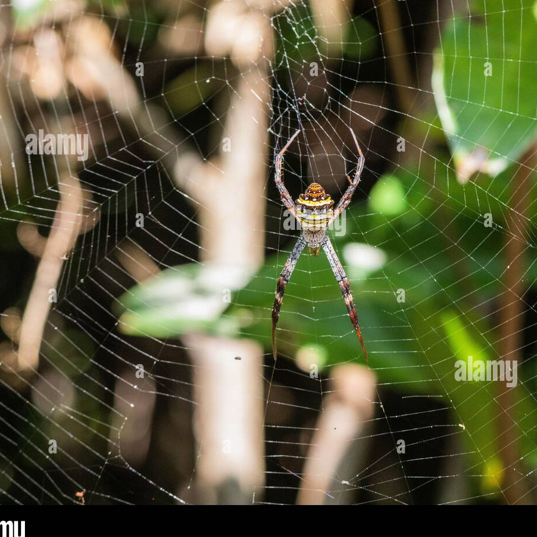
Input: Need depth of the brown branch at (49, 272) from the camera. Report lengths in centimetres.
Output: 27.4 cm.
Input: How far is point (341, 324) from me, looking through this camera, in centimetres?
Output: 23.8 cm.
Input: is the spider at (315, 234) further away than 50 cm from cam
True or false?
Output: False.
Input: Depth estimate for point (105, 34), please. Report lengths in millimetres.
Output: 270 mm.
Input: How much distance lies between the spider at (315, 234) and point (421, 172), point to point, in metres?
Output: 0.035 m.
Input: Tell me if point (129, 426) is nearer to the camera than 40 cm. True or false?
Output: True.
